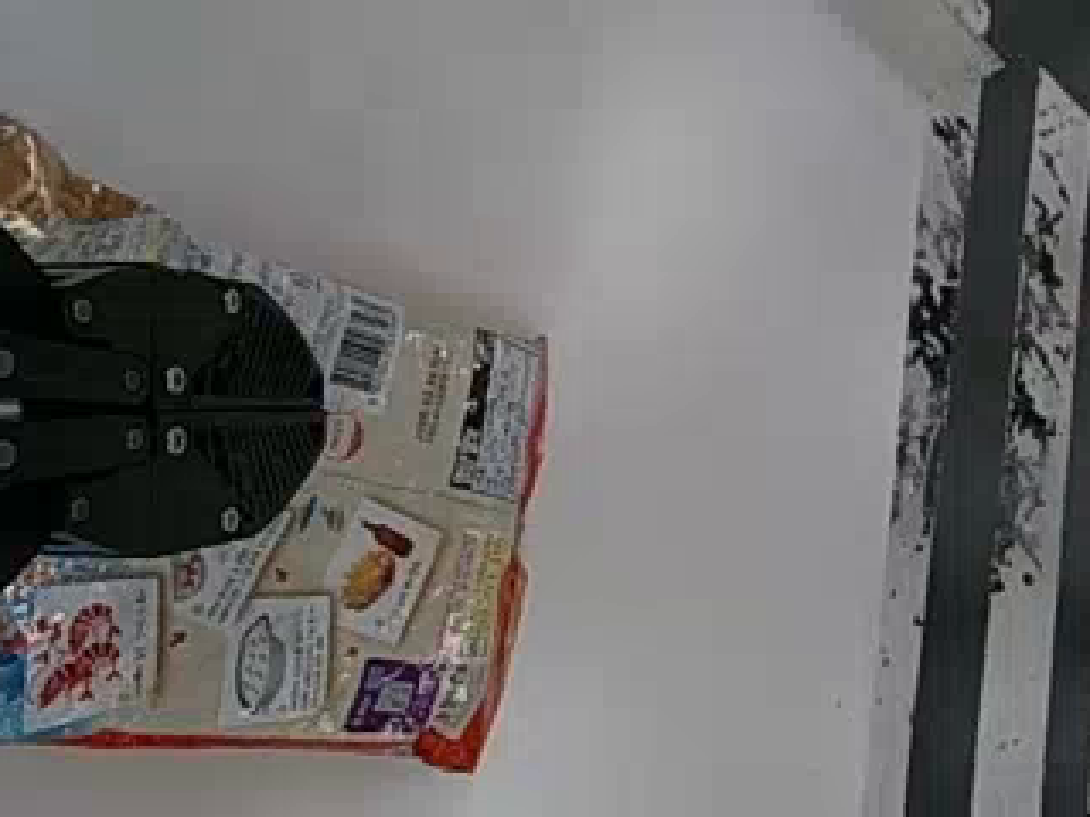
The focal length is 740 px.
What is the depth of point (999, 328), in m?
2.10
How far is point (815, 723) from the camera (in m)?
0.43
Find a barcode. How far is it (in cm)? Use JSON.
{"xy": [362, 355], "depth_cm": 23.8}
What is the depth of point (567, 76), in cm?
34.6
